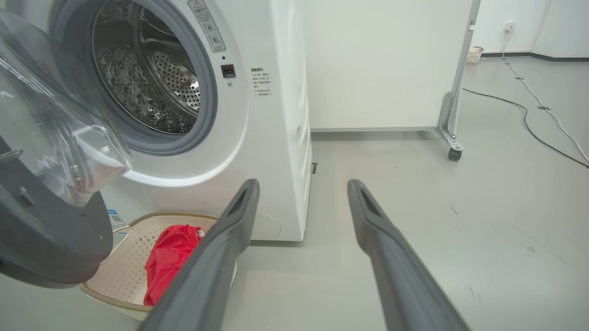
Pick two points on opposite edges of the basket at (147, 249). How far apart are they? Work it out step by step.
Real span ≈ 22.0 cm
Edges: (108, 305), (174, 213)
Span in the image = √((174 − 108)² + (305 − 213)²) = 113 px
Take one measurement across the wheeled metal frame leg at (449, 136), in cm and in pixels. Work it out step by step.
Real span ≈ 23.9 cm
Edges: (443, 101), (454, 160)
Span in the image = √((454 − 443)² + (160 − 101)²) = 60 px
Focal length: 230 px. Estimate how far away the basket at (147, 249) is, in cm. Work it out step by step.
Depth = focal length × real span ÷ span in the image = 230 × 22.0 ÷ 113 = 44.8 cm
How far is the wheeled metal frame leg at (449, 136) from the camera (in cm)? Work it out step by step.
Depth = focal length × real span ÷ span in the image = 230 × 23.9 ÷ 60 = 91.6 cm
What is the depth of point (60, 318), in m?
0.497
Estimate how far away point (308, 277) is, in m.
0.537
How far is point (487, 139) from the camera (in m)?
0.962
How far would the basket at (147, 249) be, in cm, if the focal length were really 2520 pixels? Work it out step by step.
Depth = focal length × real span ÷ span in the image = 2520 × 22.0 ÷ 113 = 490.6 cm
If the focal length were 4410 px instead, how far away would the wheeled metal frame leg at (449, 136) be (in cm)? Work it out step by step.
Depth = focal length × real span ÷ span in the image = 4410 × 23.9 ÷ 60 = 1756.7 cm
